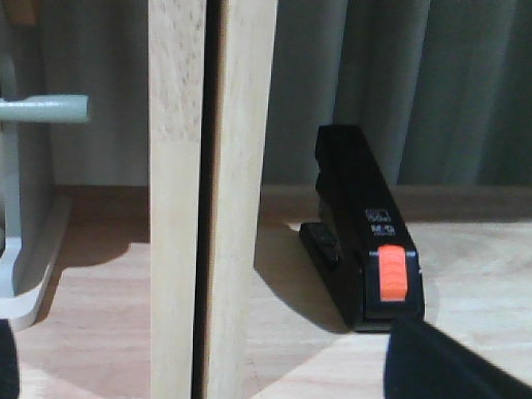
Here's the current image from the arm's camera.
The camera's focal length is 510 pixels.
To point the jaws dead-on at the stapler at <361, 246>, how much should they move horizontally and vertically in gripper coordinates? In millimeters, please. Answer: 101 mm to the right, then 58 mm down
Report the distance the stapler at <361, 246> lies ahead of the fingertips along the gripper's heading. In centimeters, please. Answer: 18.7 cm
